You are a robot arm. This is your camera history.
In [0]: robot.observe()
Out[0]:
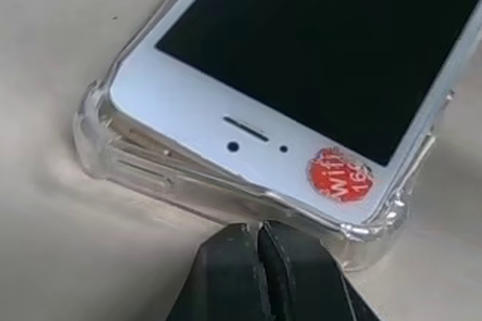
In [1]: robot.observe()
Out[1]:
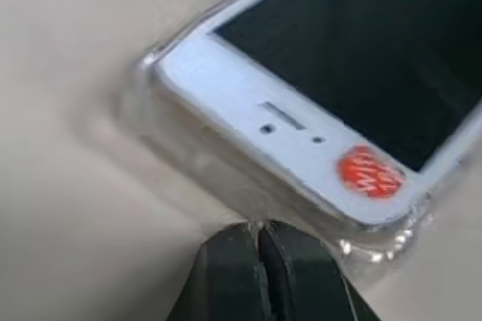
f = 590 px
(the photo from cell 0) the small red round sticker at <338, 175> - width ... 1.1 centimetres
